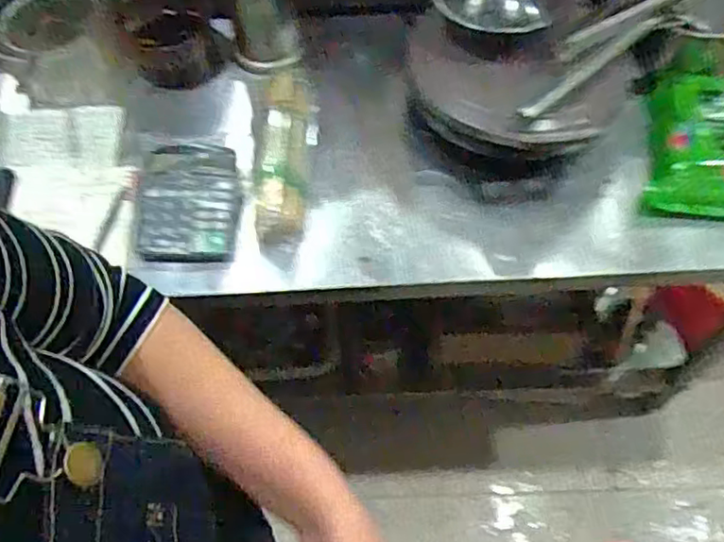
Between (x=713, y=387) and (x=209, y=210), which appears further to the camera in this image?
(x=713, y=387)

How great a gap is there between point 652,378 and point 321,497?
38.94 inches

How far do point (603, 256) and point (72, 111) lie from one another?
707 mm

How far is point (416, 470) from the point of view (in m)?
1.291

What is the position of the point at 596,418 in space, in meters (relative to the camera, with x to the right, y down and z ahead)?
(0.497, 0.313, 1.332)

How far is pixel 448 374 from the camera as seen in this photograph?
47.21 inches

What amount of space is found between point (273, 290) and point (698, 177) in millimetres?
525

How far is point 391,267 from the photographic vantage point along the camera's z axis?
72.8 cm

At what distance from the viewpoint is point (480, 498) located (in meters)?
1.296

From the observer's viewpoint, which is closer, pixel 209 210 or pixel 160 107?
pixel 209 210

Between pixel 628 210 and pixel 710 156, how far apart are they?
116 mm

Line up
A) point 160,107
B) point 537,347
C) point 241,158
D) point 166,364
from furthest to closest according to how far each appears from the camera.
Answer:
point 537,347
point 160,107
point 241,158
point 166,364

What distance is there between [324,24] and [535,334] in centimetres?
65.8

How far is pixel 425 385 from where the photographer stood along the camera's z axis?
1.214 metres

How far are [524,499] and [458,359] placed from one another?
372 millimetres

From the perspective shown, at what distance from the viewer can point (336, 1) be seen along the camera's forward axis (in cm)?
86.5

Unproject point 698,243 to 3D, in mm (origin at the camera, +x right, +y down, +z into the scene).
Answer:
(391, -33, 730)

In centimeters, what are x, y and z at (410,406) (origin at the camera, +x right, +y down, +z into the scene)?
(9.6, 26.9, 124.4)

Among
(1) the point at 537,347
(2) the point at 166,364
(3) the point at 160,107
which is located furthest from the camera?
(1) the point at 537,347

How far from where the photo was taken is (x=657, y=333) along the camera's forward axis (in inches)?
45.44

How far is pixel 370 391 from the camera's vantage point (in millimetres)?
1215

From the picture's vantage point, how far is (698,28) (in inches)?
30.98

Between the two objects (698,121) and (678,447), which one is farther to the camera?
(678,447)
